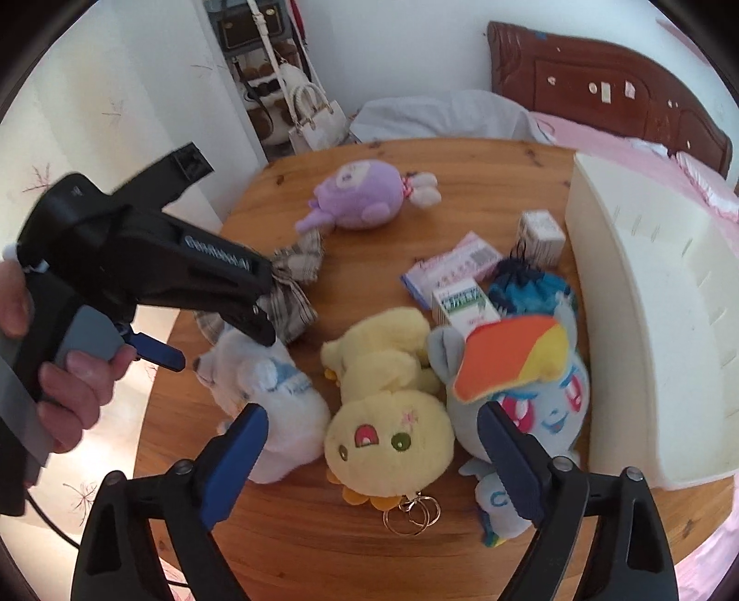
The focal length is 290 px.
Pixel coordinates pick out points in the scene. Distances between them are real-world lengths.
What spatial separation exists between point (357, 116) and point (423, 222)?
599 mm

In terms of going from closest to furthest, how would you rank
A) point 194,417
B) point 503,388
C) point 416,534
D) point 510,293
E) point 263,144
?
point 503,388, point 416,534, point 510,293, point 194,417, point 263,144

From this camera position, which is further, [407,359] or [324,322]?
[324,322]

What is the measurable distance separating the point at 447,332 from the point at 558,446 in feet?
0.30

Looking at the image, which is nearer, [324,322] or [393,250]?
[324,322]

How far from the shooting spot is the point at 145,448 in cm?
20.9

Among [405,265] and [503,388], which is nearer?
[503,388]

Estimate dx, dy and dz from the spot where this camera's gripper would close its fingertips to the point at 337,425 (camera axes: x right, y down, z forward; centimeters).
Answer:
(-2.1, 1.9, 2.4)

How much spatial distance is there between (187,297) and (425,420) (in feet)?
0.45

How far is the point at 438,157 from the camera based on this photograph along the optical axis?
376 mm

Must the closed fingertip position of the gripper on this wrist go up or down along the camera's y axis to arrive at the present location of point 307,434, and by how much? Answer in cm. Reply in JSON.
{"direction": "down", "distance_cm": 2.6}

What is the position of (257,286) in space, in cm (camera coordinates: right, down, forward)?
(-5.2, -1.8, 12.1)

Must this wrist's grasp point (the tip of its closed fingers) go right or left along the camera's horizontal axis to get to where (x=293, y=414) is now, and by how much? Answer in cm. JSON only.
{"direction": "left", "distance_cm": 4.6}

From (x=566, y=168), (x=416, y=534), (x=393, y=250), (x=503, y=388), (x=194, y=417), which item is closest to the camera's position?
(x=503, y=388)

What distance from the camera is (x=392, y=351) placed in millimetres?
162

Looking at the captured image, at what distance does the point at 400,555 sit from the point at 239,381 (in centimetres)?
15.2

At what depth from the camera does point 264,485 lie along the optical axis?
0.18m

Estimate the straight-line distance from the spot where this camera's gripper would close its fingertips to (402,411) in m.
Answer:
0.02

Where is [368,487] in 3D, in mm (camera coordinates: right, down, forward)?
(-3, 86, 136)

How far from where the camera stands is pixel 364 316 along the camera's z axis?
0.24 metres

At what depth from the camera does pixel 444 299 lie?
0.644 ft

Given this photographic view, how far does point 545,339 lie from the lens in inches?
4.83

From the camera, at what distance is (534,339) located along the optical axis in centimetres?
12.3

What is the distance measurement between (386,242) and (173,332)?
0.889ft

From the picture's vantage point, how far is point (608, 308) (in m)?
0.15

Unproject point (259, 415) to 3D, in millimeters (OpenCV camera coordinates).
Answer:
(-43, 34, 99)

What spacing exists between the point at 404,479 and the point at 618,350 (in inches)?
6.01
